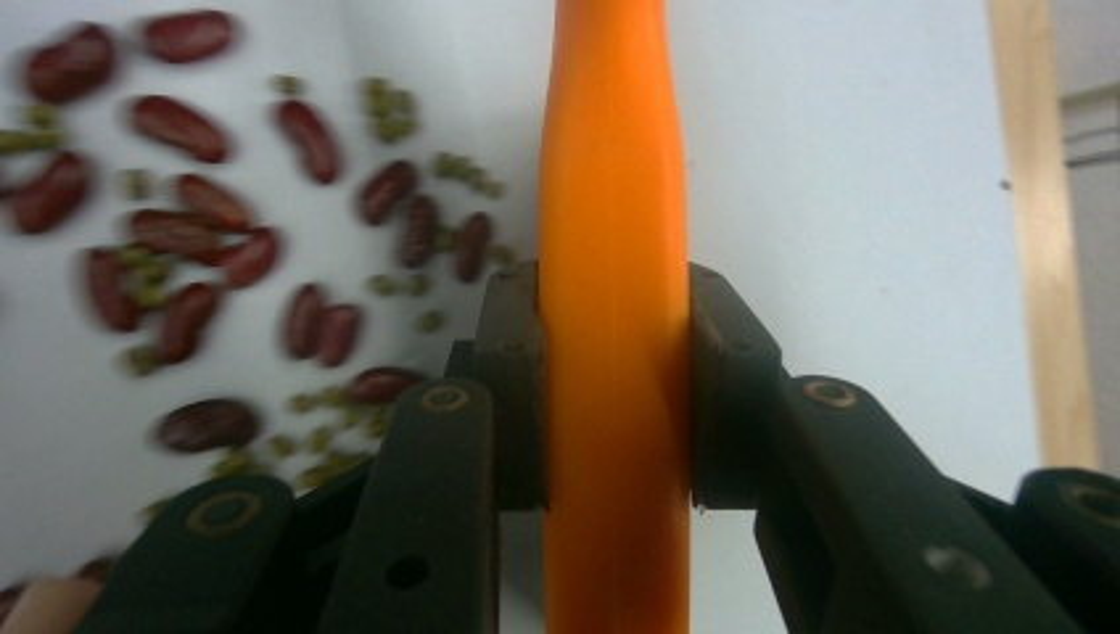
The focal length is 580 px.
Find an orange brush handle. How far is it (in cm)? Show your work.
Pixel: (611, 154)
Edge pixels: (542, 316), (688, 316)
Size in the image = 688 - 542 = 146 px
Actual size ≈ 1.8 cm
Distance from the camera = focal length * actual size / size in the image = 580 * 1.8 / 146 = 7.2 cm
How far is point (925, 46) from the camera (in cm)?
20.6
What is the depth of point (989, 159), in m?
0.226
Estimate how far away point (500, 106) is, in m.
0.132
